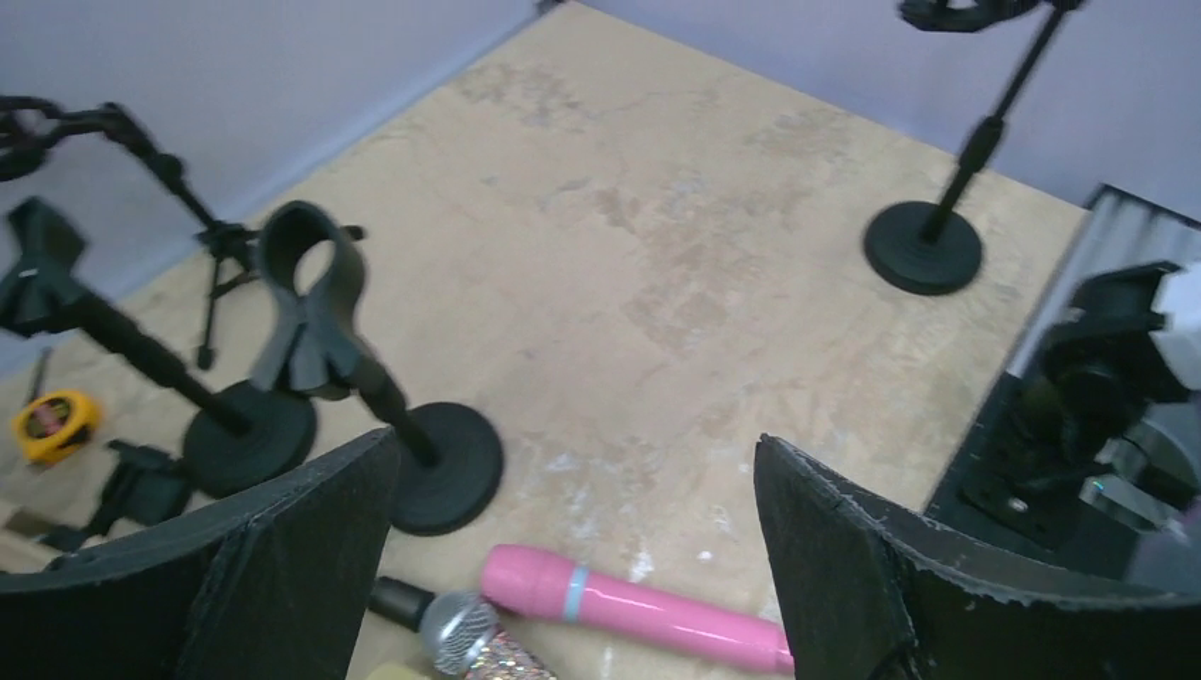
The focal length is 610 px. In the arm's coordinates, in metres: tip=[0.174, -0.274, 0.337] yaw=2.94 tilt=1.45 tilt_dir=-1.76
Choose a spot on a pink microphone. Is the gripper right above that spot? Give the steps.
Pink microphone: pixel (544, 587)
Where the gripper would land: (632, 649)
Gap right in the picture ≈ -0.055 m
Gap up in the picture ≈ 0.032 m
Picture right, in the arm's axes = (cos(yaw), sin(yaw)) = (cos(2.94), sin(2.94)) = (-0.980, 0.200)
Picture up, in the arm's axes = (-sin(yaw), cos(yaw)) = (-0.200, -0.980)
Move = gap right * picture right + gap up * picture up = -0.055 * (-0.980, 0.200) + 0.032 * (-0.200, -0.980) = (0.047, -0.042) m
Goal = tip + move = (0.174, -0.274) + (0.047, -0.042) = (0.221, -0.316) m
Distance to move = sqrt(0.047^2 + (-0.042)^2) = 0.063 m
Lined up (within 0.02 m)? 0.063 >= 0.02, so no
